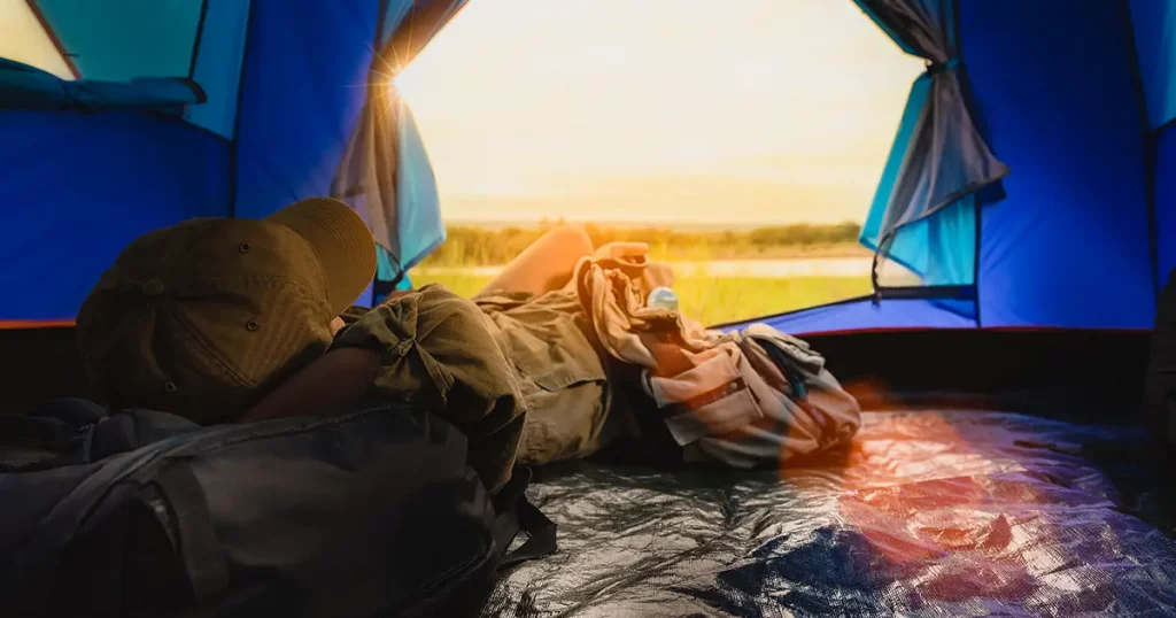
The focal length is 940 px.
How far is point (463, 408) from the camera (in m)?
0.851
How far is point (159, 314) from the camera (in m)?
0.792
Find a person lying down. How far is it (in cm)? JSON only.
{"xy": [447, 345], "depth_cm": 85.7}
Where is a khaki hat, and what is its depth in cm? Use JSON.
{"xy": [222, 308], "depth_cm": 79.9}
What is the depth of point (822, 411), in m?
1.230
